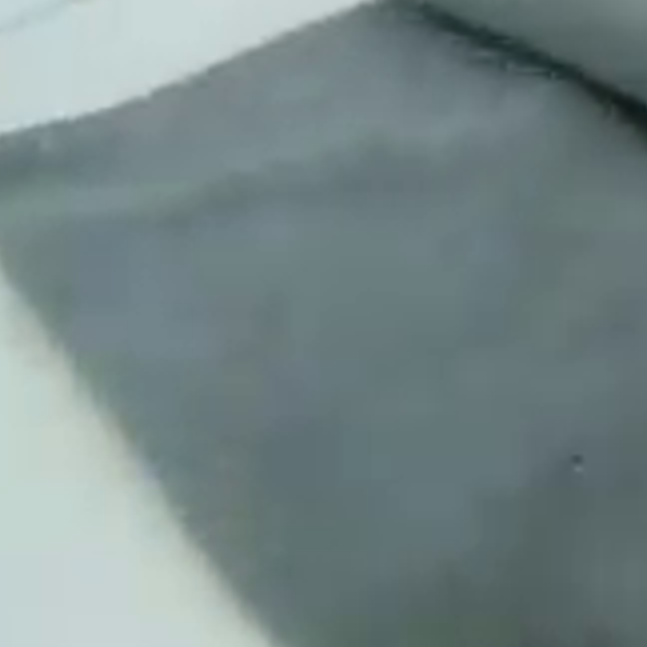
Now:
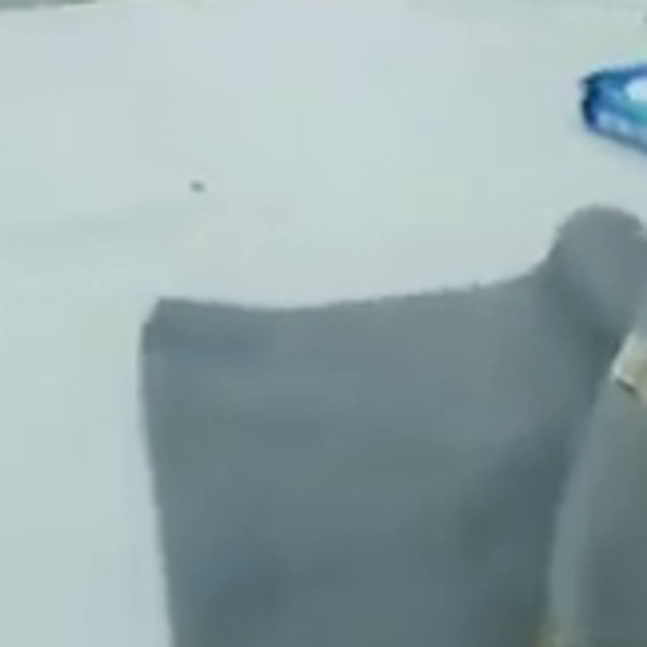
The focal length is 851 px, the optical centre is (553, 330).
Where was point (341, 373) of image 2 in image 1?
[283, 109]
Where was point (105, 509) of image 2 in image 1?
[19, 351]
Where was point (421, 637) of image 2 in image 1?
[484, 398]
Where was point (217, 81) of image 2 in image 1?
out of view
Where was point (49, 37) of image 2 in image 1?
out of view
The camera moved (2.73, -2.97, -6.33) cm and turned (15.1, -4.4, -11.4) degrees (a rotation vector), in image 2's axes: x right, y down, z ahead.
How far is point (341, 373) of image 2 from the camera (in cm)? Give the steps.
Match in image 1: (283, 109)
Lens distortion: too large to triangulate
Depth by eye ≈ 31.2 cm
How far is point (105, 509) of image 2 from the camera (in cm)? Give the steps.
Match in image 1: (19, 351)
Lens distortion: too large to triangulate
Depth by eye ≈ 23.7 cm
